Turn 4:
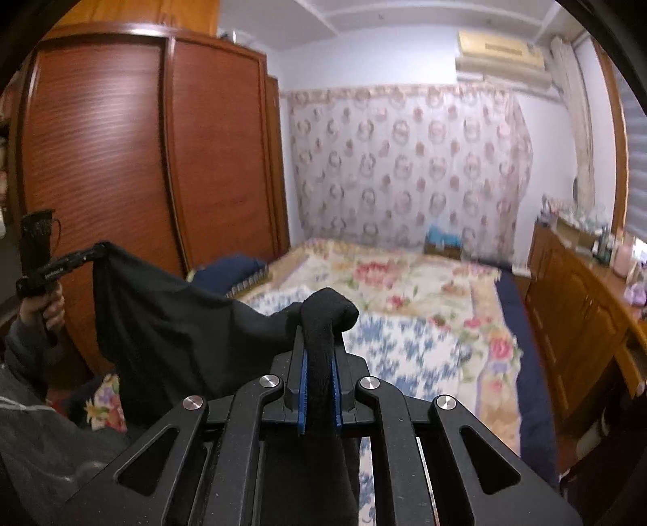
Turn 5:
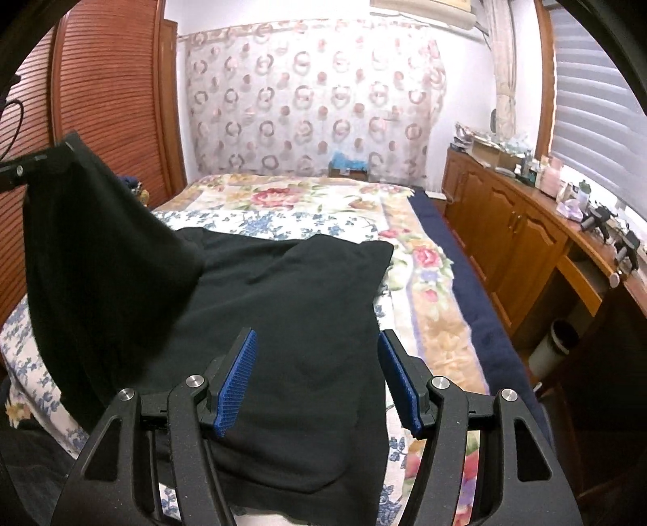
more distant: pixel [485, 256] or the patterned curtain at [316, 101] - the patterned curtain at [316, 101]
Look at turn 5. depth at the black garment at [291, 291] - 0.254 meters
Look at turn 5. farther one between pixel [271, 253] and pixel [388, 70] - pixel [388, 70]
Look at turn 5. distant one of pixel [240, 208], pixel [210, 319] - pixel [240, 208]
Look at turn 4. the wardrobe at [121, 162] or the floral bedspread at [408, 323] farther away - the wardrobe
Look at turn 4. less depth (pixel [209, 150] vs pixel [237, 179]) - pixel [209, 150]
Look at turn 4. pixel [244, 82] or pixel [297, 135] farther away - pixel [297, 135]
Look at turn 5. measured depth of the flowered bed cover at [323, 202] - 1.216 meters
